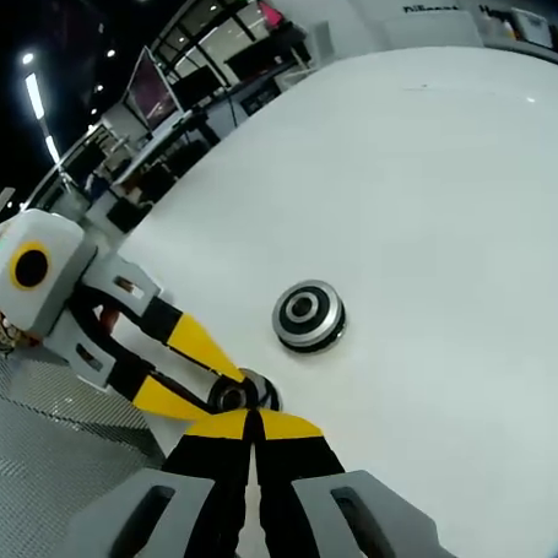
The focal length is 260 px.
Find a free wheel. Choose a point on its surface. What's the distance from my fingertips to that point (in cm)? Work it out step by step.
Where the fingertips would meet: pixel (261, 397), depth ~ 12.5 cm
Free wheel: pixel (310, 314), depth ~ 14.0 cm
Forward = object depth - fingertip depth = 14.0 - 12.5 = 1.5 cm
Right of the fingertips ~ 2.7 cm
Down from the fingertips ~ -4.2 cm
Straight-line distance = sqrt(forward**2 + right**2 + down**2) = sqrt(1.5**2 + 2.7**2 + (-4.2)**2) = 5.2 cm
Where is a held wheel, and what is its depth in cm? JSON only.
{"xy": [249, 394], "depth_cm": 13.2}
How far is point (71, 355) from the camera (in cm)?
13.3
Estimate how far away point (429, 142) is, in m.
0.197
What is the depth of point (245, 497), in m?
0.110
